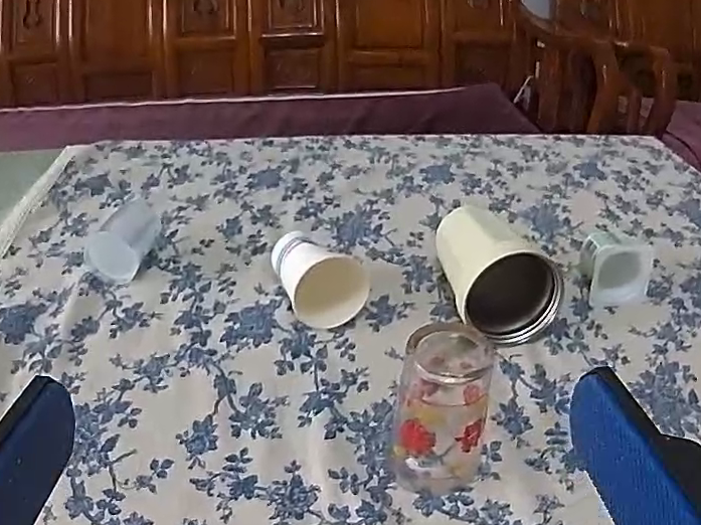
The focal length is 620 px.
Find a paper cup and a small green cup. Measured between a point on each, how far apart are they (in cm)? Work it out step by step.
Paper cup: pixel (321, 281), depth ≈ 52.5 cm
Small green cup: pixel (615, 271), depth ≈ 54.6 cm
Offset across the image ≈ 28.2 cm
Depth offset = 54.6 - 52.5 = 2.1 cm
Straight-line distance = √(offset across the image² + depth offset²) = √(28.2² + 2.1²) = 28.3 cm
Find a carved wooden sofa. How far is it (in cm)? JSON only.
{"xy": [276, 4], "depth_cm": 152.2}
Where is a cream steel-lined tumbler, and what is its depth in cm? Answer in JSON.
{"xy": [497, 276], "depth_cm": 52.7}
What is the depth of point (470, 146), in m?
0.926
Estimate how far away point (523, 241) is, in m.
0.496
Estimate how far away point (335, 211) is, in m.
0.736
